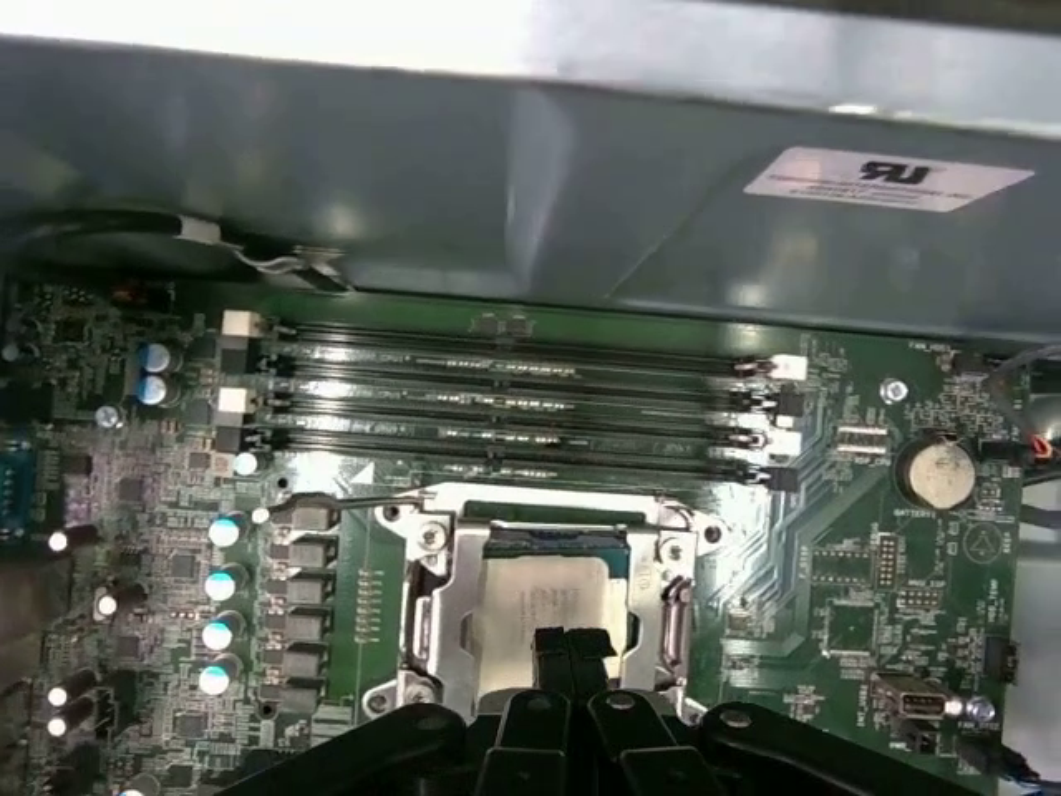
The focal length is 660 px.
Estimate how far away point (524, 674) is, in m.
0.182
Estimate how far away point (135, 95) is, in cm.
8.5
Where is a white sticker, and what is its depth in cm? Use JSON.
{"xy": [826, 174], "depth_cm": 8.4}
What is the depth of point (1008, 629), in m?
0.199
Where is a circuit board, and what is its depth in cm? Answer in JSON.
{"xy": [171, 410], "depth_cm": 18.7}
